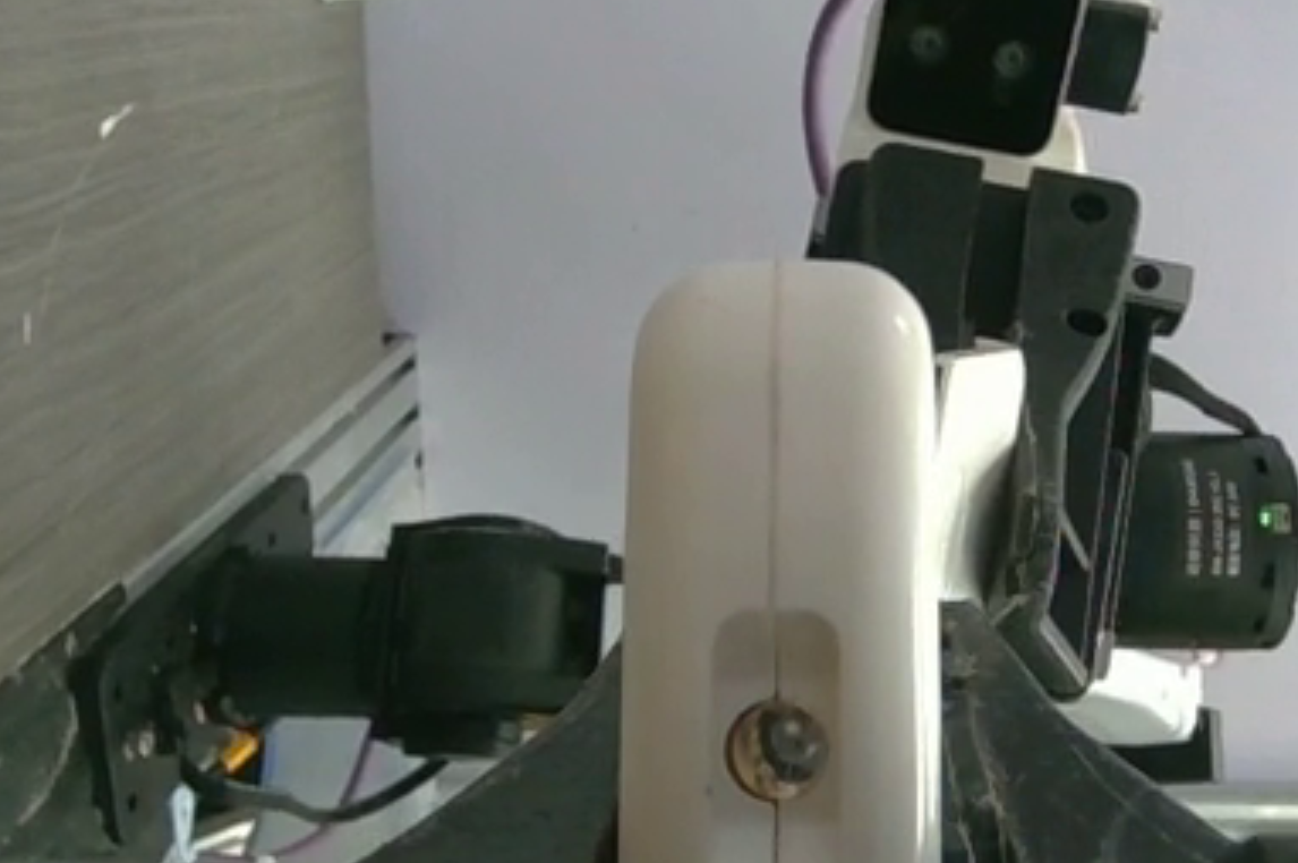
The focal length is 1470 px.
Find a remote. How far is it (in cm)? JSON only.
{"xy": [779, 626], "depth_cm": 7.7}
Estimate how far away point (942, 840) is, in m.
0.087
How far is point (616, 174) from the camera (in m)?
0.817
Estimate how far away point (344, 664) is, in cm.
54.5
